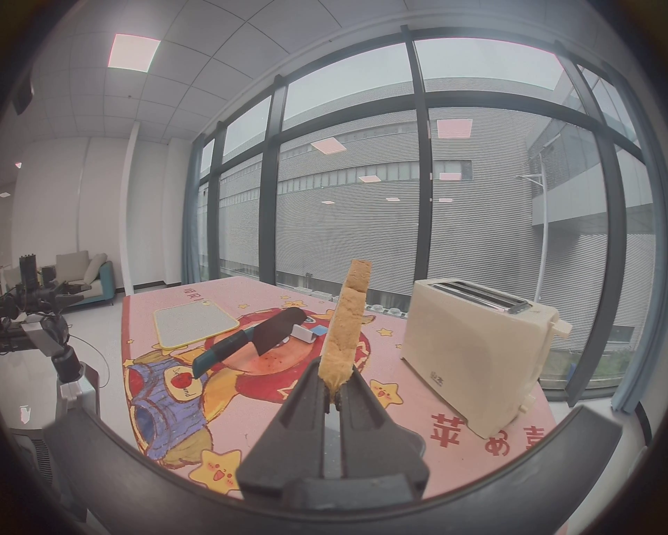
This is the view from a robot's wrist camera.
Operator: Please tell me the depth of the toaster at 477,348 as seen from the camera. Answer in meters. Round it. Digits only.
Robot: 0.17
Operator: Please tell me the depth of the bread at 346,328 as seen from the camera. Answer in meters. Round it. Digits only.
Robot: 0.08
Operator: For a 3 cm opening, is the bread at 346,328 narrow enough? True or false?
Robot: true
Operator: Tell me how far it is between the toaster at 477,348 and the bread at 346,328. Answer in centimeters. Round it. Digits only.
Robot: 20
